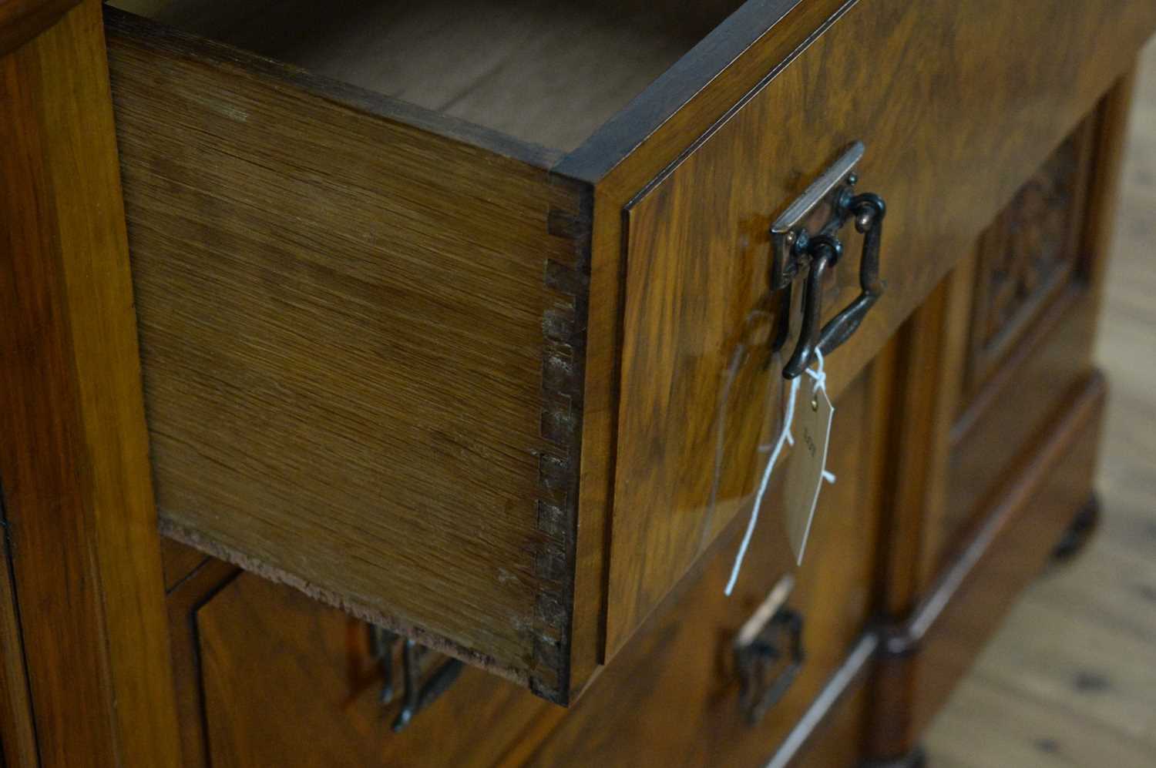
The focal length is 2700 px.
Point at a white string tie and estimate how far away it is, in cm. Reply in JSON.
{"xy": [772, 460], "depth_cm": 70.7}
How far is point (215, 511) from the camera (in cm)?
69.2
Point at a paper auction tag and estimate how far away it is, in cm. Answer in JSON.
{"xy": [806, 464], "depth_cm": 71.1}
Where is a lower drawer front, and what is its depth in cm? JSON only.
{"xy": [481, 717], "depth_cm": 84.2}
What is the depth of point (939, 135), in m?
0.749
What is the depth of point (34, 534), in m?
0.676
